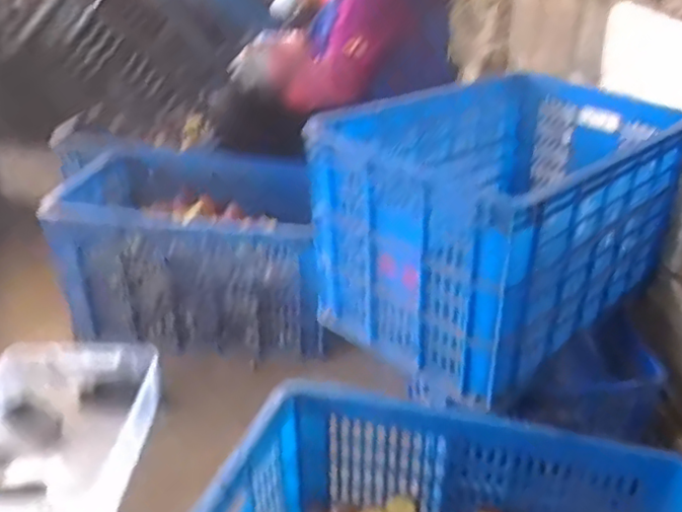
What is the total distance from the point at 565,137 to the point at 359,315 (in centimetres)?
54.1

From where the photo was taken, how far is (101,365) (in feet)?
4.190

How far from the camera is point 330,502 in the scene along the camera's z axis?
3.018 ft

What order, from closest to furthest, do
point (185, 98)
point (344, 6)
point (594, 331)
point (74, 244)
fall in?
1. point (594, 331)
2. point (74, 244)
3. point (344, 6)
4. point (185, 98)

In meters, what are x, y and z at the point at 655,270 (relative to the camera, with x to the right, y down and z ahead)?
(0.606, 0.027, 1.154)

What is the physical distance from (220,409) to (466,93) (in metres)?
0.734

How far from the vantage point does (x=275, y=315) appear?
1340mm

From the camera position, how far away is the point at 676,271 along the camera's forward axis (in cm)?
101.1

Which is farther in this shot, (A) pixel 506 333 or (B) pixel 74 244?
(B) pixel 74 244

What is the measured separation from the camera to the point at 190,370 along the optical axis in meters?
1.330

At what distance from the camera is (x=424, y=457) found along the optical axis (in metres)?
0.848

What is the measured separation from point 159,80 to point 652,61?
4.026 feet

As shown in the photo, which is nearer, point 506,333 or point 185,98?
point 506,333

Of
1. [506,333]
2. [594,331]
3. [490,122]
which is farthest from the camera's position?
[490,122]

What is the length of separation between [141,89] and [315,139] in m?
1.021

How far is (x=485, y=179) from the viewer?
1.152 metres

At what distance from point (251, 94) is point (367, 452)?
41.91 inches

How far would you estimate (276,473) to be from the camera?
842 mm

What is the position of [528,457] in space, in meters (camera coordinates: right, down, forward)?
(0.239, 0.258, 0.781)

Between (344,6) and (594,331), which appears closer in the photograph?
(594,331)

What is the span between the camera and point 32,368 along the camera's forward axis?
1.252 m

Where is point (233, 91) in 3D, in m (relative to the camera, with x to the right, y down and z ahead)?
(-0.253, -0.402, 1.655)

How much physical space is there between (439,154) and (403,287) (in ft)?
1.173
